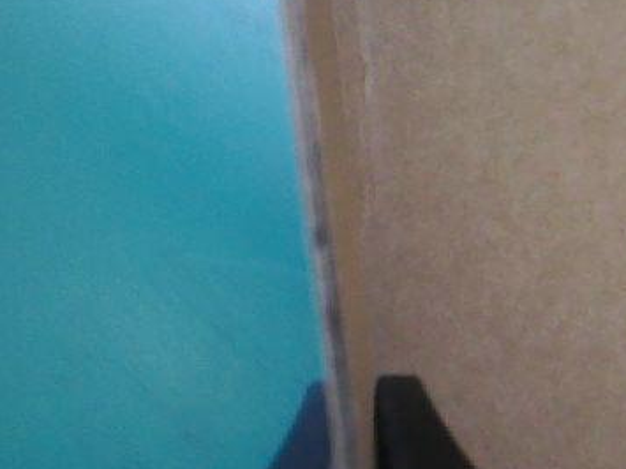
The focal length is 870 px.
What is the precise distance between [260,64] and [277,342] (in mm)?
112

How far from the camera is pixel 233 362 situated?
1.183ft

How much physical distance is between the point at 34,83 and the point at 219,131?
10.1cm

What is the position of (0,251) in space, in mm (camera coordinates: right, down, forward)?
(-144, 8, 416)

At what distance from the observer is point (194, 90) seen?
0.365 meters

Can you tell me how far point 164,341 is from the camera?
37.6 cm

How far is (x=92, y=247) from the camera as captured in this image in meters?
0.392

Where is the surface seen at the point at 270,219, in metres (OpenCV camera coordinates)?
(-0.017, -0.006, 0.351)

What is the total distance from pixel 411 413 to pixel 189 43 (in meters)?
0.289

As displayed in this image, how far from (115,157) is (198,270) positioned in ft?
0.211

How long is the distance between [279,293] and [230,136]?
68mm

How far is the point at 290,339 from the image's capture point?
0.348 m

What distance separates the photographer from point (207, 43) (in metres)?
0.362

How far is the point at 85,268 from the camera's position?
15.51 inches

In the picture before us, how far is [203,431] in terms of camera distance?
368mm

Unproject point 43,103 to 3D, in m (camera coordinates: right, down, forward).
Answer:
(-0.121, -0.060, 0.401)

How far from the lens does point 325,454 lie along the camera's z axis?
3.72 inches
